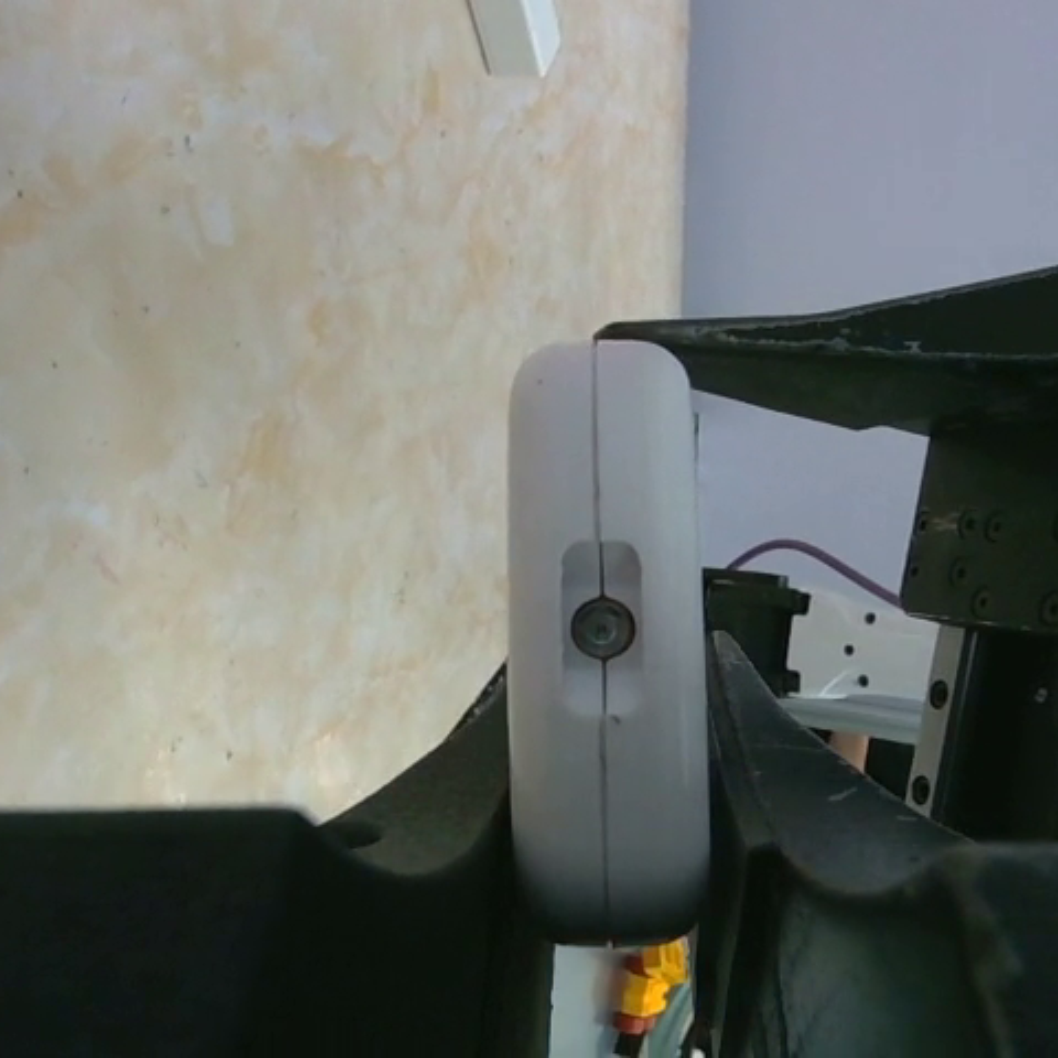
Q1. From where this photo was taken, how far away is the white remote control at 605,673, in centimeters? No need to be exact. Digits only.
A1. 8

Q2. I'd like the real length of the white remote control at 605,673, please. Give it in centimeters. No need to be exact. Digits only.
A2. 5

